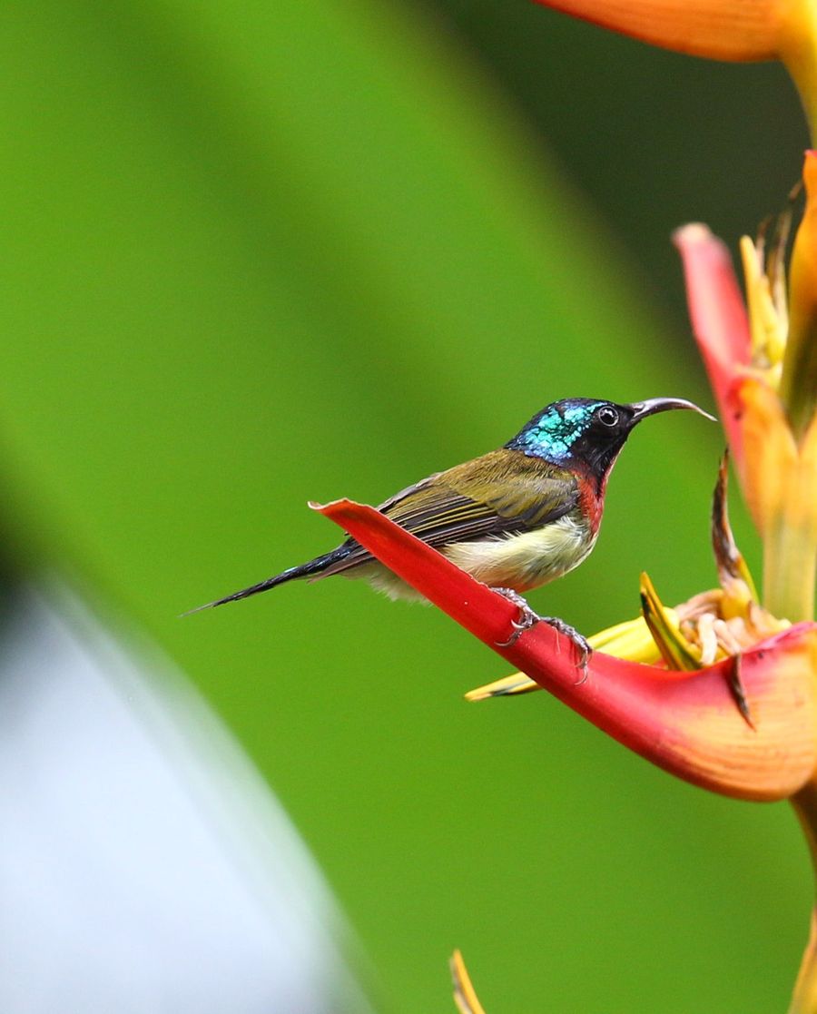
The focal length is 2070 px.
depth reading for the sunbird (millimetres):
371
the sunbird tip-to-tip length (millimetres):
97
